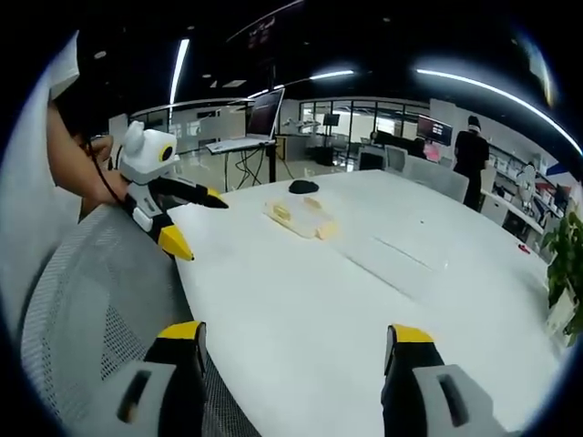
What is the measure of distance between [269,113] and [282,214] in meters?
0.597

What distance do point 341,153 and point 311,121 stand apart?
1.296 meters

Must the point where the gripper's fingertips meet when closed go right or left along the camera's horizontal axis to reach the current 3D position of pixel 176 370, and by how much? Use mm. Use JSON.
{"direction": "left", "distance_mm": 60}

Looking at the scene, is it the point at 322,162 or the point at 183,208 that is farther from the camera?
the point at 322,162

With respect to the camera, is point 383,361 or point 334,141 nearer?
point 383,361

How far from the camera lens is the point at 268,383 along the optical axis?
0.152 metres

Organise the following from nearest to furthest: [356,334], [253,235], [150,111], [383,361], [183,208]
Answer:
[383,361]
[356,334]
[253,235]
[183,208]
[150,111]

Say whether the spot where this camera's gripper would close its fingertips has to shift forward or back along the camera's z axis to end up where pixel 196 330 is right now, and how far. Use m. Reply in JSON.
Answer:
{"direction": "back", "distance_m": 0.041}

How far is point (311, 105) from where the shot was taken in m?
4.683

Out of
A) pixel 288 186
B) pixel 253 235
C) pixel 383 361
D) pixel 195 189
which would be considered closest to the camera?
pixel 383 361

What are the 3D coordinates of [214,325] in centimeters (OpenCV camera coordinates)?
(-10.0, 11.8, 20.9)

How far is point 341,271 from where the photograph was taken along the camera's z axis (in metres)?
0.303

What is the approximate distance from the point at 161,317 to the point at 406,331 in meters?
0.283

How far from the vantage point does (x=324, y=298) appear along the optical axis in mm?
256

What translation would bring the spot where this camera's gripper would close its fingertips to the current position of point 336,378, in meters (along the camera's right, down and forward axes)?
(0.035, 0.099, 0.029)

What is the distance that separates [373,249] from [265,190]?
406 mm

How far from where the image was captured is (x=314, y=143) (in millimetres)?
4664

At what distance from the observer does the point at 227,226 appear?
0.422 m

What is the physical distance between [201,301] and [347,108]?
553.0cm

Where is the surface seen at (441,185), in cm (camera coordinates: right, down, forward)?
(87.9, -28.2, 86.7)

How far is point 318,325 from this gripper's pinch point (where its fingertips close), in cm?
11.0

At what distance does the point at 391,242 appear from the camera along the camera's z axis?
375mm

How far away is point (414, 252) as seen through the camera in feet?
1.130

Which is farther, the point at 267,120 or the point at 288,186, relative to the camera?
the point at 267,120

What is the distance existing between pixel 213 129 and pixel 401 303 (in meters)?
5.442

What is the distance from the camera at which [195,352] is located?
0.224ft

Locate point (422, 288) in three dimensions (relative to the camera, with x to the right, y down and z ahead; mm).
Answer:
(216, 93, 260)
